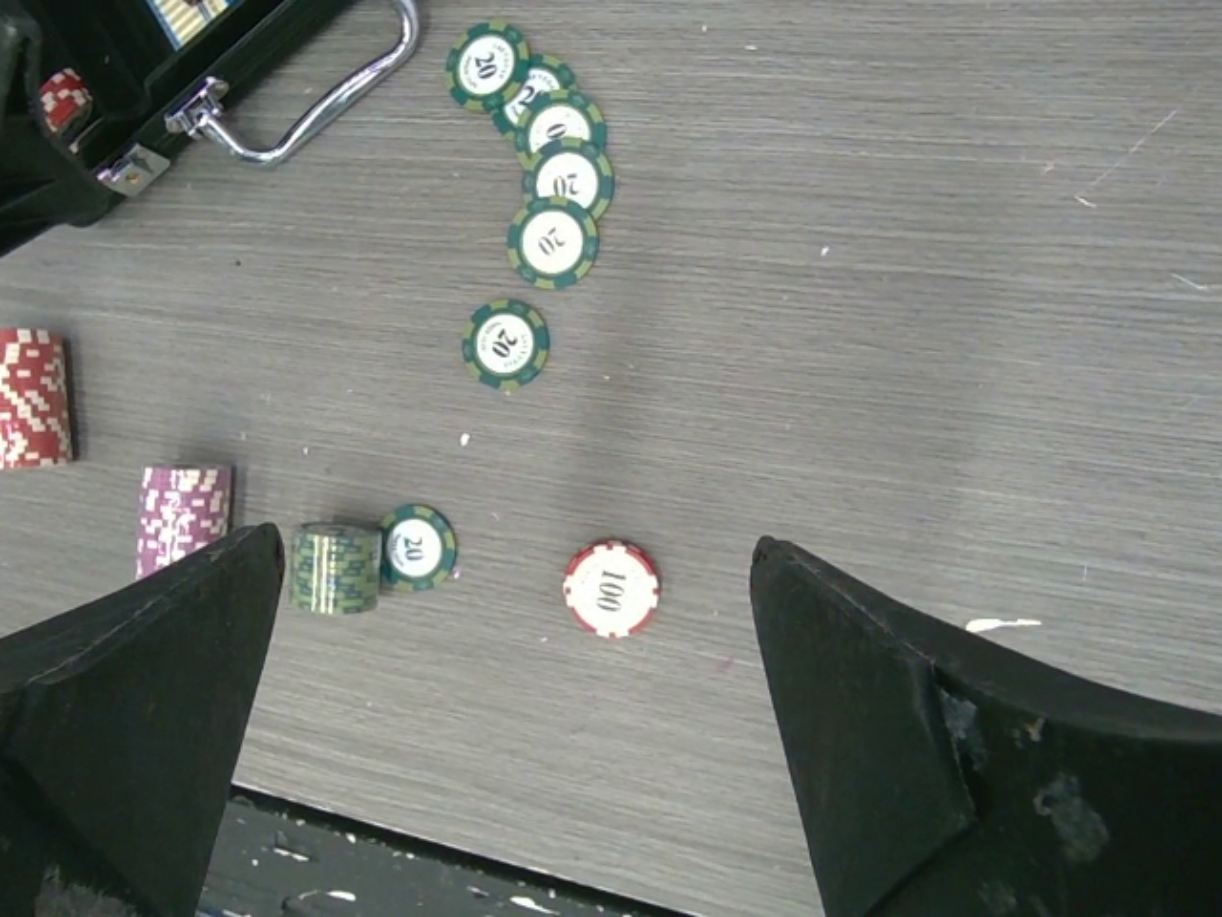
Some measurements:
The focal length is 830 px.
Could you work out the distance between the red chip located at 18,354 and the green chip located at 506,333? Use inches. 9.4
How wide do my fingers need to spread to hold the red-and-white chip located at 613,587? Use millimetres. 41
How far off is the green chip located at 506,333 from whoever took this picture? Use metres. 0.370
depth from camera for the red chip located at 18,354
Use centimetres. 39.8
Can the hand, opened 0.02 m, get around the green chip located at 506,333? No.
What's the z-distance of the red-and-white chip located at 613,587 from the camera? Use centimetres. 35.5
